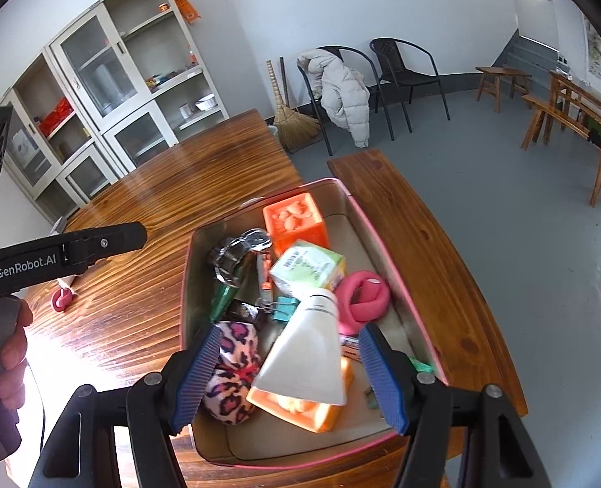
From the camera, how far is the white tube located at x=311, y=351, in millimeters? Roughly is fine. 137 mm
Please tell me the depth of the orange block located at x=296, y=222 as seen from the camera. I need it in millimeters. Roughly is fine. 248 mm
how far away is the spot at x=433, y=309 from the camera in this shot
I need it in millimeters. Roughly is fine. 499 mm
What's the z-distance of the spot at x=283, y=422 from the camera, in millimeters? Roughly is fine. 175 mm
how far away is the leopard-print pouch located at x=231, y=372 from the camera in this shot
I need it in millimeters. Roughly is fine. 179 mm
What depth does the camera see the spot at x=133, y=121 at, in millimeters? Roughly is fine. 1259 mm
